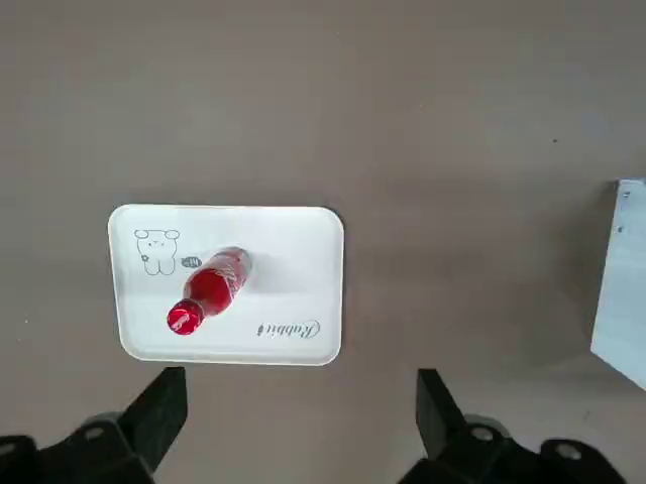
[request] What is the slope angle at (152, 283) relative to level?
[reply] 0°.
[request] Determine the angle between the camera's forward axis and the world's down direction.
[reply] 12°.
